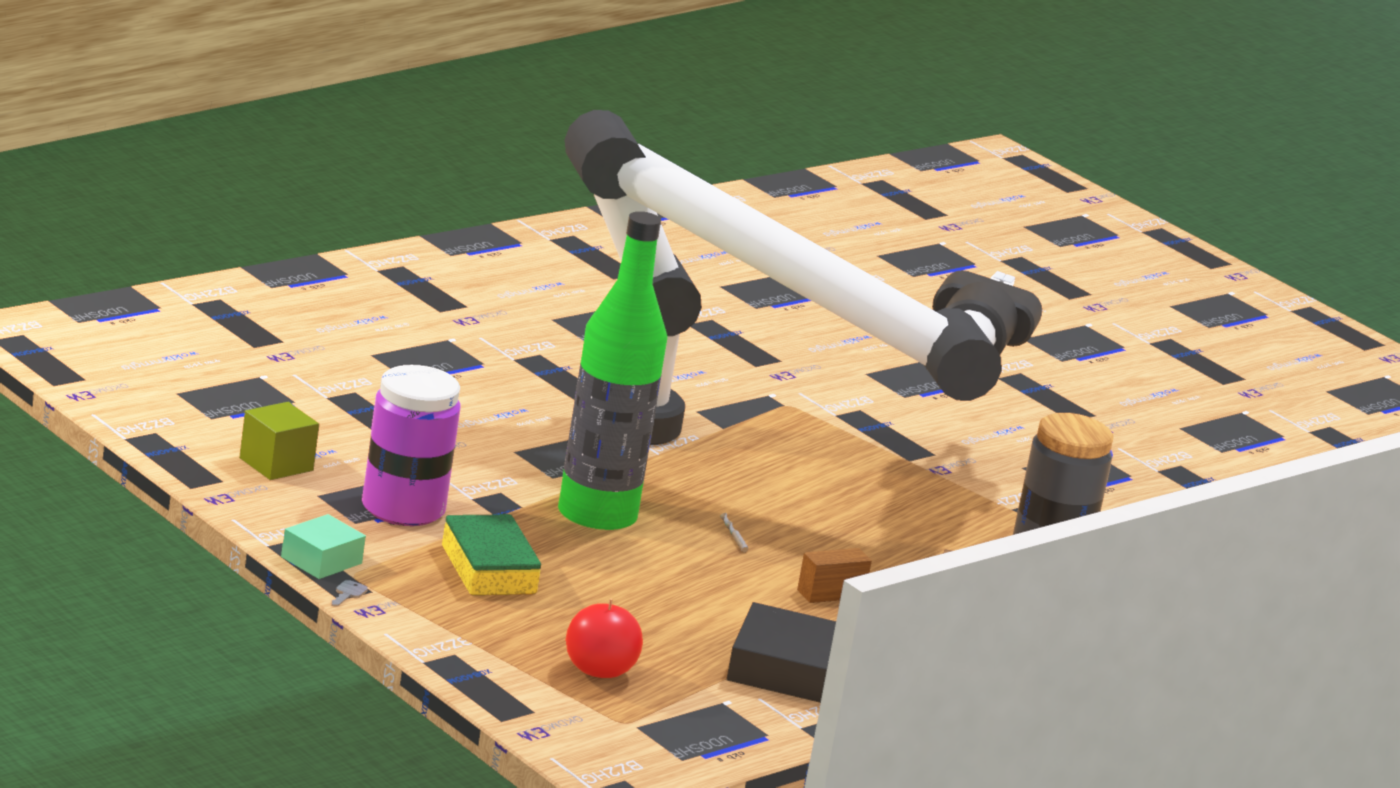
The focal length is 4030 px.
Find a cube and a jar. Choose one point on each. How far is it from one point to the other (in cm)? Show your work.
Cube: at (279, 440), depth: about 373.2 cm
Jar: at (1064, 471), depth: about 374.5 cm
Gap across the image: about 72.9 cm
Depth gap = 374.5 - 373.2 = 1.3 cm
Total distance = sqrt(gap across the image^2 + depth gap^2) = sqrt(72.9^2 + 1.3^2) = 72.9 cm
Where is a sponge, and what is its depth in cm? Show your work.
Pixel: (491, 554)
Edges: (447, 554), (535, 554)
Span in pixels = 535 - 447 = 88 px
True span: about 8.2 cm
Depth = focal length * true span / span in pixels = 4030 * 8.2 / 88 = 375.5 cm
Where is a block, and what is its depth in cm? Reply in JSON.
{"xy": [830, 573], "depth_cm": 368.3}
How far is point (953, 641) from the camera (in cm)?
308.1
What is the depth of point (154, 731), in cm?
468.9
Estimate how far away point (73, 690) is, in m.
4.746
